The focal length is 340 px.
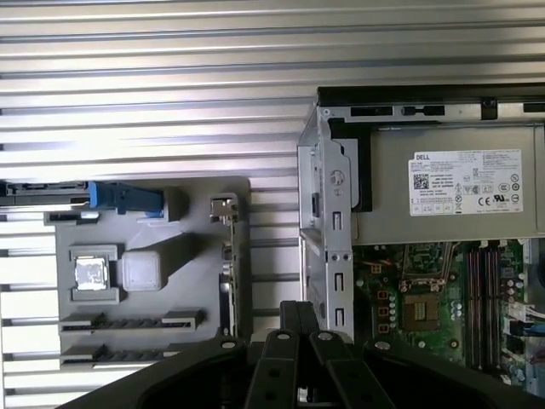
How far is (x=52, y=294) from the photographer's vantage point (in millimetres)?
377

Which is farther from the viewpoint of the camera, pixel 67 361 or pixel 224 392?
pixel 67 361

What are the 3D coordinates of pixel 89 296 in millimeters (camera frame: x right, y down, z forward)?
(-199, 96, 362)

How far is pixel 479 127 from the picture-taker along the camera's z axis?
0.729 feet

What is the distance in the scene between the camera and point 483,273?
0.365 m

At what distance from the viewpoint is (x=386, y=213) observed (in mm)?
222

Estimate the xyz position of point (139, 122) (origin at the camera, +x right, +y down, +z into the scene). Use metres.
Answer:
(-0.150, -0.096, 0.374)

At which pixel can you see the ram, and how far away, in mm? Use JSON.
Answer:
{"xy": [132, 322], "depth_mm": 363}

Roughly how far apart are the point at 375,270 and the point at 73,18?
43.2 centimetres

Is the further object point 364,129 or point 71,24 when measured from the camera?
point 71,24

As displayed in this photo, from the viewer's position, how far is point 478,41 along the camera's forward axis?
0.370 meters

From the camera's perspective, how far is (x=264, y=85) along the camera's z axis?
0.373 metres

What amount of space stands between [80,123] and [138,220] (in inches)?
5.06

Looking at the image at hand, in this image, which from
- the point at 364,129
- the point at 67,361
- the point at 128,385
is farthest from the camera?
the point at 67,361

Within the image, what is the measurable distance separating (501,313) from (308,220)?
0.790 ft

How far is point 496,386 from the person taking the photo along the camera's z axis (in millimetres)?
83

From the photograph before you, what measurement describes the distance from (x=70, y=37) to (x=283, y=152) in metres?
0.271

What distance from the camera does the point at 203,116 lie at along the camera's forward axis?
0.374 metres
